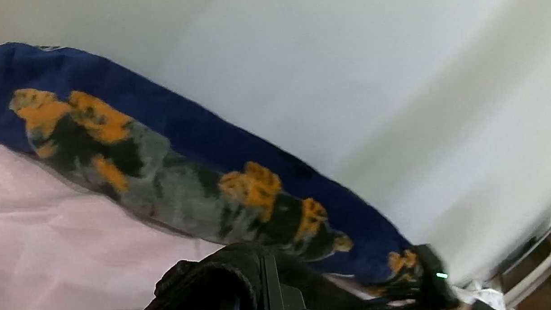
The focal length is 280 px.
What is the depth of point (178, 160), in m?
0.254
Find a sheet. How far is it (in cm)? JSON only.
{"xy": [23, 210], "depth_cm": 16.2}
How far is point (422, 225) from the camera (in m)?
0.665
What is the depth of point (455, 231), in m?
0.736
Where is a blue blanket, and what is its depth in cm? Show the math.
Position in the image: (203, 137)
Opposite edges: (157, 219), (210, 112)
Span in the image = √((210 - 157)² + (219 - 112)²) = 119 px
Physical span ≈ 12.5 cm
Depth = focal length · physical span / span in the image = 280 · 12.5 / 119 = 29.4 cm
